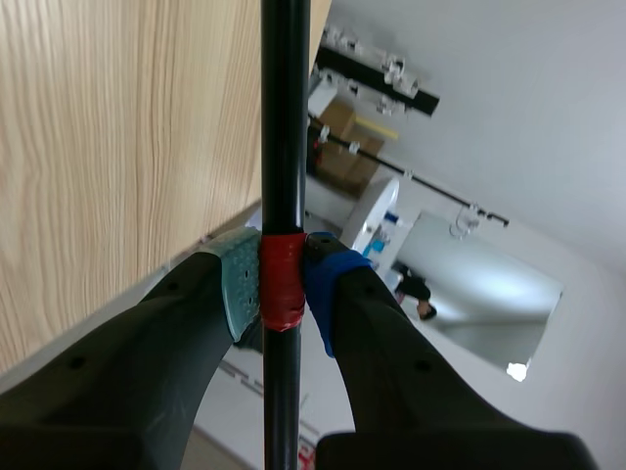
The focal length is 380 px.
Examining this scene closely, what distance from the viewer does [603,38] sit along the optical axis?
115.7cm

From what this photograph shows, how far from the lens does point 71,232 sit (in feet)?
0.78

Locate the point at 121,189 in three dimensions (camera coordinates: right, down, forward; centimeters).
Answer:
(-13.3, -2.9, 25.6)

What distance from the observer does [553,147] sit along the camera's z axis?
5.380 ft

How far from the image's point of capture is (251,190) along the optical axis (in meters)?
0.45

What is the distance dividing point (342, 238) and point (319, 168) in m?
0.54

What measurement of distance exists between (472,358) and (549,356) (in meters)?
0.42

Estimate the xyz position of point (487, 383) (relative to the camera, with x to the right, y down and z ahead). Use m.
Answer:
(0.959, 0.856, 2.159)

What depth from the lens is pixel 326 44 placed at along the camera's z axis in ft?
5.49

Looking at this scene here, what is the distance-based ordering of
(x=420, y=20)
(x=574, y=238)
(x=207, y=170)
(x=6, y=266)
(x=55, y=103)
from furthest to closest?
(x=574, y=238) → (x=420, y=20) → (x=207, y=170) → (x=6, y=266) → (x=55, y=103)

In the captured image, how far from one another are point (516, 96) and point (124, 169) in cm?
164.4

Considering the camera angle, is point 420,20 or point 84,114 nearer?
point 84,114

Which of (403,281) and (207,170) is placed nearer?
(207,170)

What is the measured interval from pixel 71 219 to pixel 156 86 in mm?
97

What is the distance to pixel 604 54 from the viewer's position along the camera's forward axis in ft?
3.92

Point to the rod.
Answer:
(286, 117)

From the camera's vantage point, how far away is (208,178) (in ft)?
1.14

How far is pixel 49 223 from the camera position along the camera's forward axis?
0.22 metres
